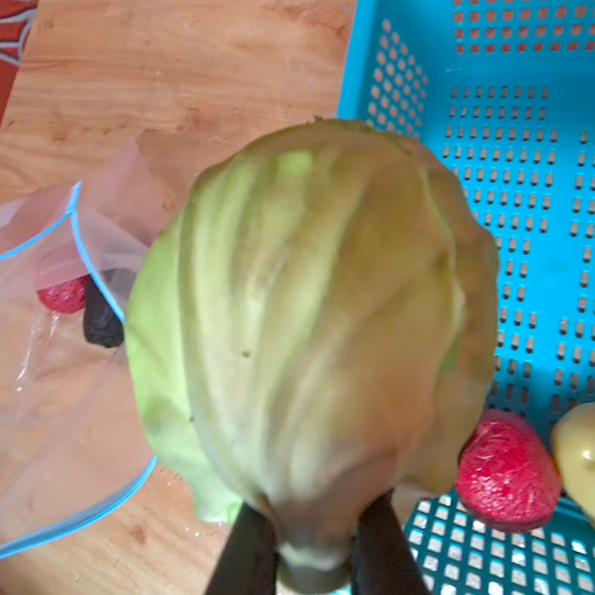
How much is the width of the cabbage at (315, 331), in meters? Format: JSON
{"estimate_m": 0.077}
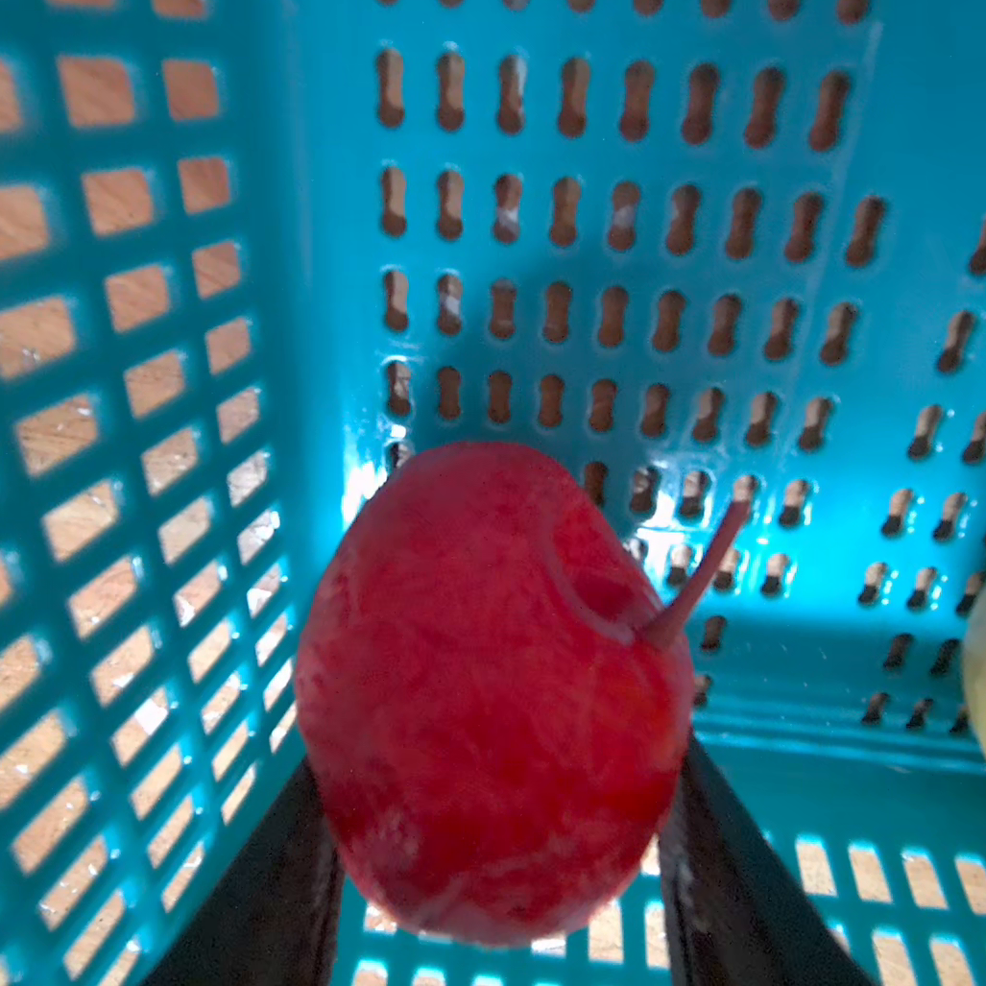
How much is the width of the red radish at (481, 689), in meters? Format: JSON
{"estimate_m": 0.048}
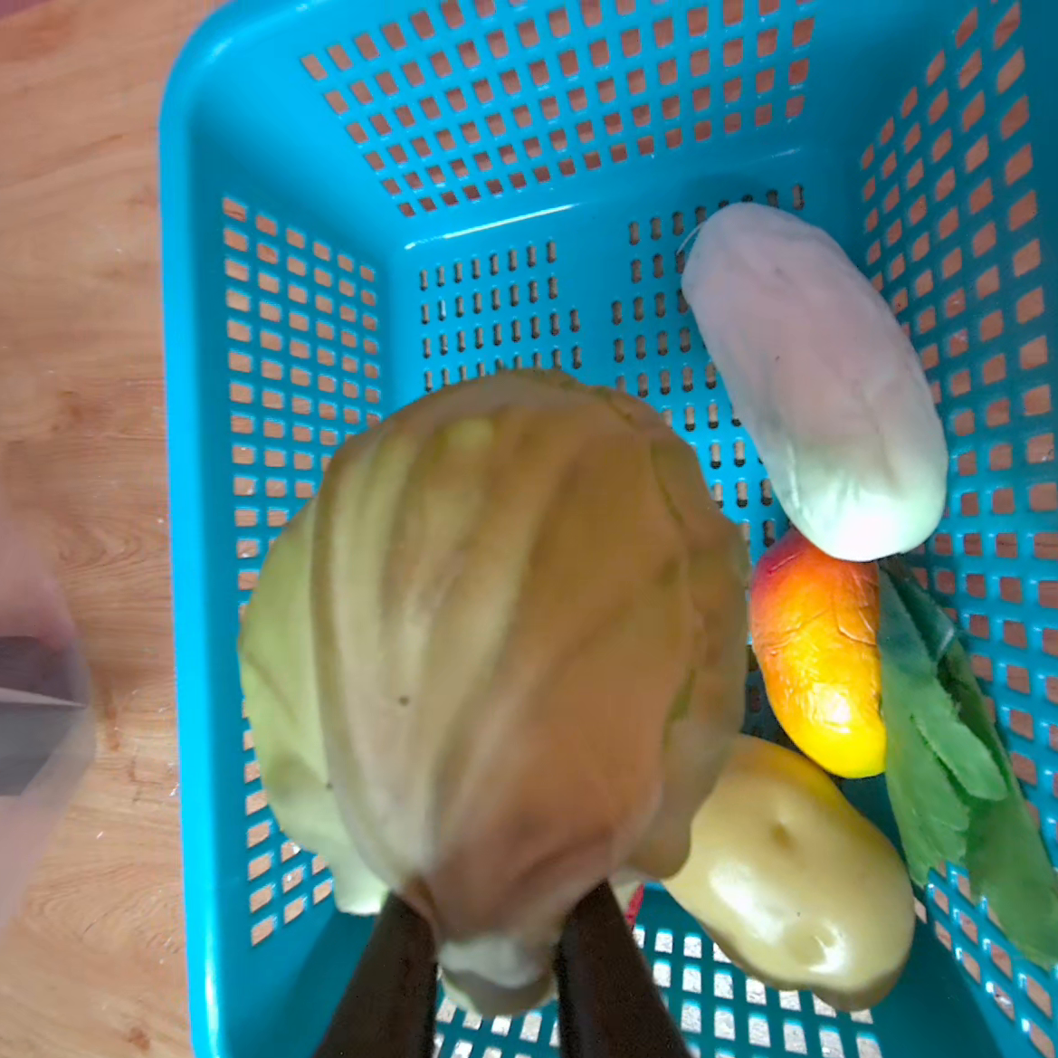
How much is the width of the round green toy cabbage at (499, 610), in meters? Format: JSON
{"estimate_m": 0.063}
